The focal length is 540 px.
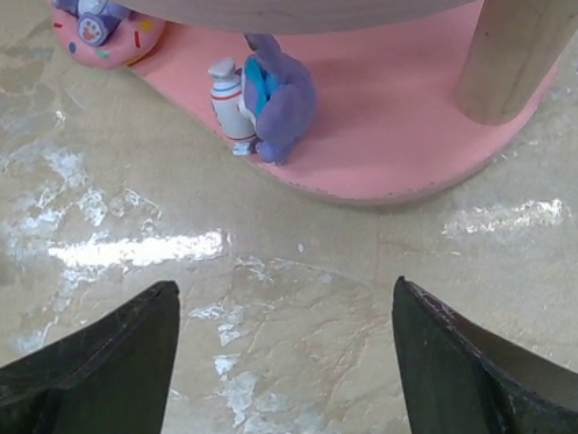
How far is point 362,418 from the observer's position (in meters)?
0.252

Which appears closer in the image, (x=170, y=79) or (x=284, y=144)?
(x=284, y=144)

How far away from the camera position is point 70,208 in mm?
298

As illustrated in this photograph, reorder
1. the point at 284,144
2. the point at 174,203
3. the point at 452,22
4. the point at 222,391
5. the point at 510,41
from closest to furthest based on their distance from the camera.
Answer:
the point at 510,41 < the point at 284,144 < the point at 452,22 < the point at 222,391 < the point at 174,203

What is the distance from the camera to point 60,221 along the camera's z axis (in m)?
0.297

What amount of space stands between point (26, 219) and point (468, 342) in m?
0.274

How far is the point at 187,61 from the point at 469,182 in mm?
152

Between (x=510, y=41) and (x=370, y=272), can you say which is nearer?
(x=510, y=41)

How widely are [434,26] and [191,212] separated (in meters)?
0.151

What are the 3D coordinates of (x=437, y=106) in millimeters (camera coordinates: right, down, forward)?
(66, -49, 241)

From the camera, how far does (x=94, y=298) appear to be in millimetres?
286

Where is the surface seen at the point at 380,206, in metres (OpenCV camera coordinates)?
(0.045, -0.005, 0.267)

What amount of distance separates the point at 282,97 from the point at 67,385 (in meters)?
0.120

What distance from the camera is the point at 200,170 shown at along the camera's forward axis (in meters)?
0.287

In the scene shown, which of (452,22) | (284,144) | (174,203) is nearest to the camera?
(284,144)

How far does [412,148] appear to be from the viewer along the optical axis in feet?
0.786

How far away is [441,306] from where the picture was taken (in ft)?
0.398

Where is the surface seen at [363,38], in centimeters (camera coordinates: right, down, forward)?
(3.5, -8.4, 25.3)

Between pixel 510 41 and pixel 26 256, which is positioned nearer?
pixel 510 41

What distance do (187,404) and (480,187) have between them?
182 mm

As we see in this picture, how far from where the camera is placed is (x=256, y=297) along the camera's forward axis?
0.271m

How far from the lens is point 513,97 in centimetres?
20.3

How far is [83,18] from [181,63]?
4.9 cm
